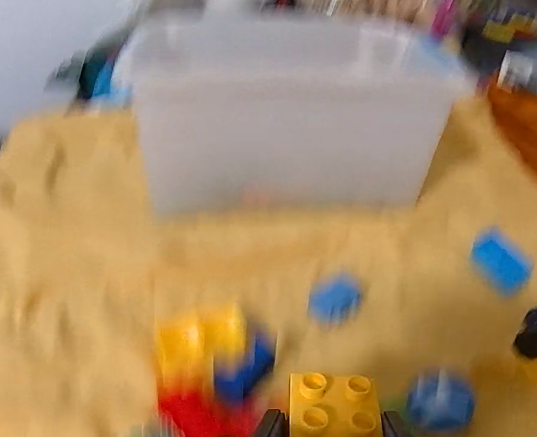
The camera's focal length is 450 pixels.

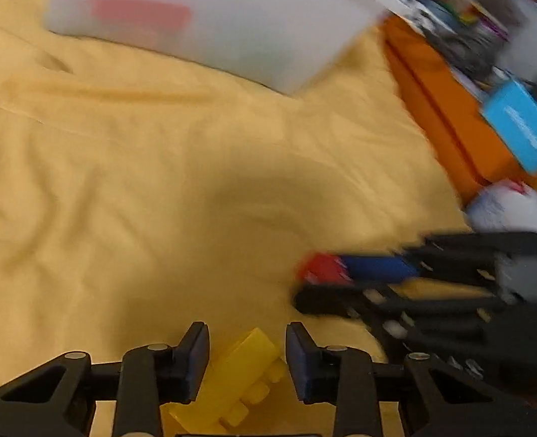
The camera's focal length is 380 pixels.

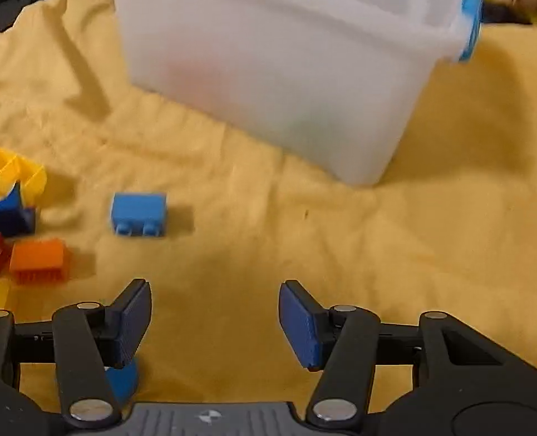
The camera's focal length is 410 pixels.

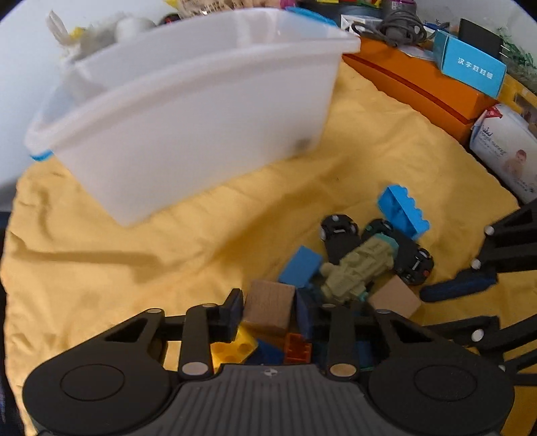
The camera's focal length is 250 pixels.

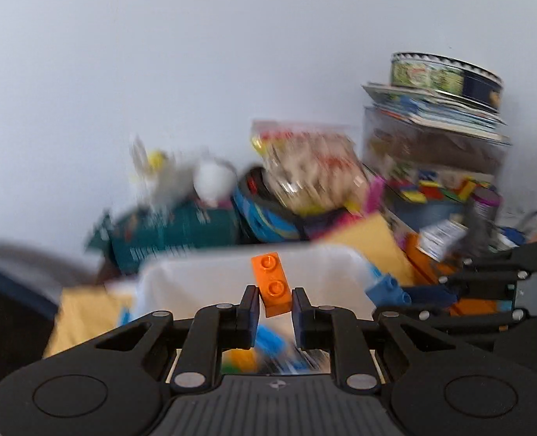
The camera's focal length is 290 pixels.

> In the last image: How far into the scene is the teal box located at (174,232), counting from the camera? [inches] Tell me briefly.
About 20.1 inches from the camera.
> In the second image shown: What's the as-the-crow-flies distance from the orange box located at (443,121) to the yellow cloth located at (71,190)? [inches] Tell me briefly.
The distance is about 16.4 inches.
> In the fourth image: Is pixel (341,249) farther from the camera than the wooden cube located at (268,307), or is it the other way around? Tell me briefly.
Pixel (341,249), I'd say.
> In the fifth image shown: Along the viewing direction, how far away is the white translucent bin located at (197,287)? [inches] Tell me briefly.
Looks like 13.2 inches.
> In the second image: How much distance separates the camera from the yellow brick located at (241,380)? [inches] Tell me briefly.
The yellow brick located at (241,380) sits about 5.4 inches away.
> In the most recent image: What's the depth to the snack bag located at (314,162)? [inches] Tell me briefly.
Around 21.8 inches.
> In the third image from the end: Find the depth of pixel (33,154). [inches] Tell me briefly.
Roughly 9.8 inches from the viewpoint.
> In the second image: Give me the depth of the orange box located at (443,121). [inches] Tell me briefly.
Its depth is about 16.4 inches.
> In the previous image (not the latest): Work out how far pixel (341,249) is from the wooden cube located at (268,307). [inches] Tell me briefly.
That's roughly 2.6 inches.
